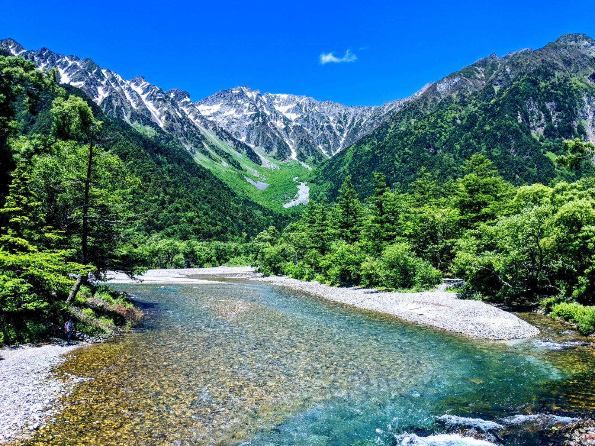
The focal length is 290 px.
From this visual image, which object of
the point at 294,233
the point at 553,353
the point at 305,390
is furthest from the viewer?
the point at 294,233

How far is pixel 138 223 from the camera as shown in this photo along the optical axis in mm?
22375

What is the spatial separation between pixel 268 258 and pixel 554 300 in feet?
183

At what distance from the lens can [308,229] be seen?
57.7m

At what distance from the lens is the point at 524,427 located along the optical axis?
8.91 m

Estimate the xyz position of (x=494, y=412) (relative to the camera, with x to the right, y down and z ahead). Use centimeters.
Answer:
(668, 643, 984)

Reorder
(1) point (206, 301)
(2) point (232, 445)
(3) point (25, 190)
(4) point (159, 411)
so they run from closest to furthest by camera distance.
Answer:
(2) point (232, 445) → (4) point (159, 411) → (3) point (25, 190) → (1) point (206, 301)

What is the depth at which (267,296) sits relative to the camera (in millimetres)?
39281

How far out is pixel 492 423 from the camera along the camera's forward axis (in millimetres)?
9156

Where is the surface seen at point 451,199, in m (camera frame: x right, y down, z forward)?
(25.75, -4.02, 48.66)

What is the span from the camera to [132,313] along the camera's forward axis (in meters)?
23.6

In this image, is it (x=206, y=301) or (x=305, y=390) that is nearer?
(x=305, y=390)

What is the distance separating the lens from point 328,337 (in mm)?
19547

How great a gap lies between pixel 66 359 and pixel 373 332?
697 inches

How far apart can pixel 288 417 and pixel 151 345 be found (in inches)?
432

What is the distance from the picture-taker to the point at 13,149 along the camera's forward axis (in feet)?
79.8

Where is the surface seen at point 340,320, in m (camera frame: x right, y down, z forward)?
(3.64, 8.25, 24.66)

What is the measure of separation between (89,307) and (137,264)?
4732mm

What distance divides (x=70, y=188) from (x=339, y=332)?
2115 cm

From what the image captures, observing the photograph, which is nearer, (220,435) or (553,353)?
(220,435)

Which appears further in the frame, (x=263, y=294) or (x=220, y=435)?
(x=263, y=294)

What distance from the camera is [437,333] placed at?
1984cm

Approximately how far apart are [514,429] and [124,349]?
1775 centimetres
